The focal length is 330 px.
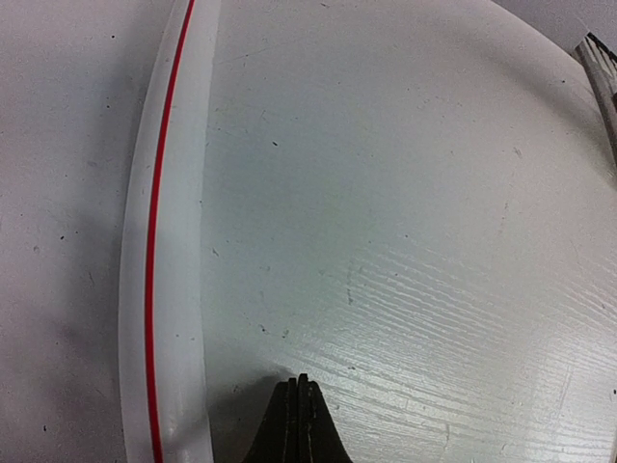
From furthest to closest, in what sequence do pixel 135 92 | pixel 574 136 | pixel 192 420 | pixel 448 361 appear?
pixel 574 136 → pixel 135 92 → pixel 448 361 → pixel 192 420

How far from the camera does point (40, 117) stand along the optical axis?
0.118 m

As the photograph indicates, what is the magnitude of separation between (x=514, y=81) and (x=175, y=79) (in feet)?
0.728

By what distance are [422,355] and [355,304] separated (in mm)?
33

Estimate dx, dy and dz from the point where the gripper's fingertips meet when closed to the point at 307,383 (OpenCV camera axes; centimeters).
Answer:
(0.2, -0.2, 0.1)

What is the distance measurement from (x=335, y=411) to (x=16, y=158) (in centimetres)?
16.9

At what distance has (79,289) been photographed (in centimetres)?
9.7

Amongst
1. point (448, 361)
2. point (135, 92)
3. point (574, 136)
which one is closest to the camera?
point (448, 361)

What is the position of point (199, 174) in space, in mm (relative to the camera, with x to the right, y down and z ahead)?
(-38, -19, 120)

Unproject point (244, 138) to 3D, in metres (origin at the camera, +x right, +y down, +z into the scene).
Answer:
(-0.023, -0.035, 0.129)

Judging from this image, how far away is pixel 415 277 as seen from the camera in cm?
11.9

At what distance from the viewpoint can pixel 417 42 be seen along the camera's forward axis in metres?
0.178

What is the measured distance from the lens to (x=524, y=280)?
0.127 m

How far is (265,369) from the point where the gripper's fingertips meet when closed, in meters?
0.014

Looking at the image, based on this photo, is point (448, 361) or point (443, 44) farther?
point (443, 44)

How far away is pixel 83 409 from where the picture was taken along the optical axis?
3.24 inches

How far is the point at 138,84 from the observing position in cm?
13.2

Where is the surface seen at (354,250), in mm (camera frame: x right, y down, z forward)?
(20, 9, 119)

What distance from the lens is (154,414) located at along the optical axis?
8.5 centimetres

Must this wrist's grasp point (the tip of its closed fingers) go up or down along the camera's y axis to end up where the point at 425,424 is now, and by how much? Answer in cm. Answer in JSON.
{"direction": "down", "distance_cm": 2.1}

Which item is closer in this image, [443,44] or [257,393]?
[257,393]

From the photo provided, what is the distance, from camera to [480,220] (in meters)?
0.134

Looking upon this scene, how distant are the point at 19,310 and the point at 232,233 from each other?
90 millimetres

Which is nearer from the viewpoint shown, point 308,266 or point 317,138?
point 308,266

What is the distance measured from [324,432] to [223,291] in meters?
0.056

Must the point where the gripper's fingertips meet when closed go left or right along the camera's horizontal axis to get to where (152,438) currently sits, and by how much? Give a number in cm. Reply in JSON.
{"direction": "left", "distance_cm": 4.7}

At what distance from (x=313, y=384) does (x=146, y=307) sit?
59 mm
